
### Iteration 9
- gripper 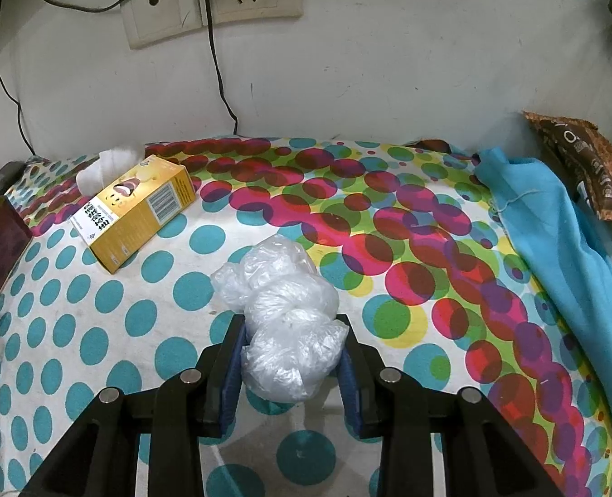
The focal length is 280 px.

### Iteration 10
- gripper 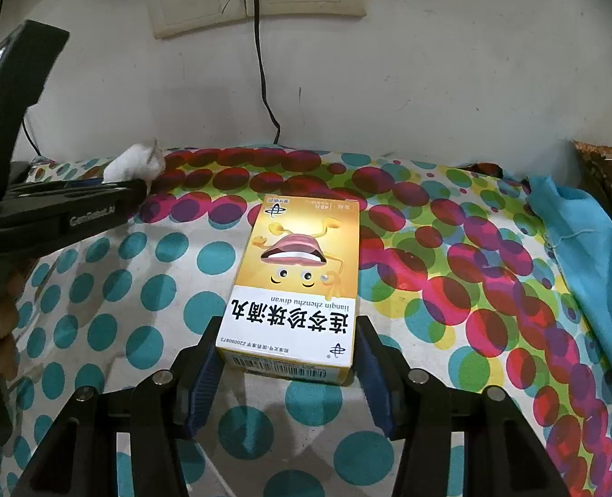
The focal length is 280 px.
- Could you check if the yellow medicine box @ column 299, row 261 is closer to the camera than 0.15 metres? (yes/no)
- yes
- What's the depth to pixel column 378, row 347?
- approximately 0.089 metres
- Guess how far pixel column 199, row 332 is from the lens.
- approximately 0.126 metres
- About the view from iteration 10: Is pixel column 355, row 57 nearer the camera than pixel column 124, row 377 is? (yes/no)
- no
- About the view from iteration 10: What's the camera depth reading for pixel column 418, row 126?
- approximately 0.197 metres
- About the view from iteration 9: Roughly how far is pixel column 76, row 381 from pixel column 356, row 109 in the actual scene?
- approximately 0.288 metres
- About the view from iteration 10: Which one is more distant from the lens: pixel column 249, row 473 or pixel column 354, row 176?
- pixel column 354, row 176
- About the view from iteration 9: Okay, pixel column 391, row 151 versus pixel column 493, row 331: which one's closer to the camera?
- pixel column 493, row 331
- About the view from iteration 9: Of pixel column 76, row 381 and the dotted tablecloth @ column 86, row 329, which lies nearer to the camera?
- pixel column 76, row 381
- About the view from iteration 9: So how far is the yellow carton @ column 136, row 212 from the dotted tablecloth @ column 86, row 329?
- approximately 0.081 metres
